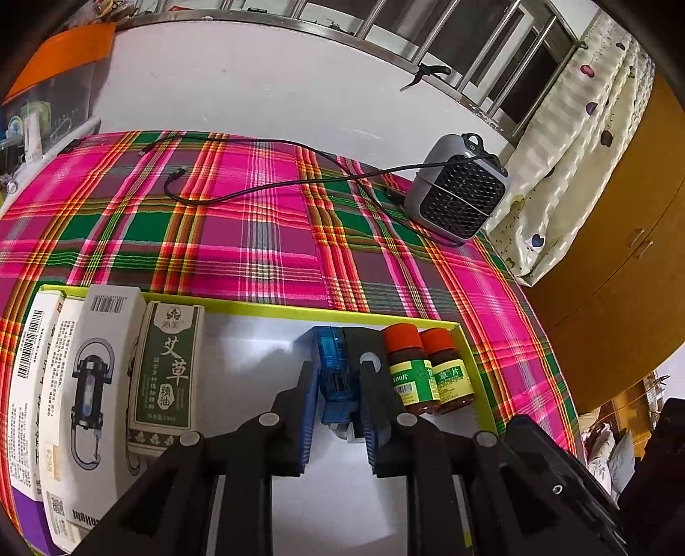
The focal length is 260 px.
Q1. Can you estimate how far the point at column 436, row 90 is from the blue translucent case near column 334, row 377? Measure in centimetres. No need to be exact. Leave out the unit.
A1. 66

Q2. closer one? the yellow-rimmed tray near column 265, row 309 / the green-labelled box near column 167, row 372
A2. green-labelled box

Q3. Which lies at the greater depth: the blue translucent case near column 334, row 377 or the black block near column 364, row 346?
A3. black block

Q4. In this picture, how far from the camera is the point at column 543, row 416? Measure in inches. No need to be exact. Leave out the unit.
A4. 8

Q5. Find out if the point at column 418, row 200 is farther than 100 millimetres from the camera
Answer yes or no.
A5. yes

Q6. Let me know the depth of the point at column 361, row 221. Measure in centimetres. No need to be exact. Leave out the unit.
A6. 28

